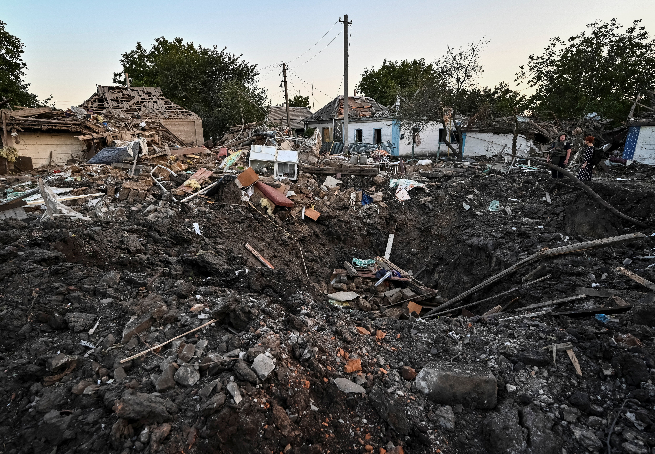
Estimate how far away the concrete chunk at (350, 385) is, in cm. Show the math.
Endpoints: (335, 378), (364, 393)
Real size ≈ 28.0 cm
Size in the image = √((364 - 335)² + (393 - 378)²) = 33 px
Focal length ≈ 320 px
Distance = focal length · real size / size in the image = 320 · 28.0 / 33 = 271.5 cm
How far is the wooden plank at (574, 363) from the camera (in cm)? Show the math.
Endpoints: (569, 349), (581, 375)
Real size ≈ 26.7 cm
Size in the image = √((581 - 569)² + (375 - 349)²) = 29 px
Distance = focal length · real size / size in the image = 320 · 26.7 / 29 = 294.6 cm
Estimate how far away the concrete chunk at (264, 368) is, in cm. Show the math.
Endpoints: (271, 358), (257, 375)
Real size ≈ 17.6 cm
Size in the image = √((271 - 257)² + (375 - 358)²) = 22 px
Distance = focal length · real size / size in the image = 320 · 17.6 / 22 = 256.0 cm
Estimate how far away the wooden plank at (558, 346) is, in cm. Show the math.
Endpoints: (542, 348), (572, 344)
Real size ≈ 28.4 cm
Size in the image = √((572 - 542)² + (348 - 344)²) = 30 px
Distance = focal length · real size / size in the image = 320 · 28.4 / 30 = 302.9 cm
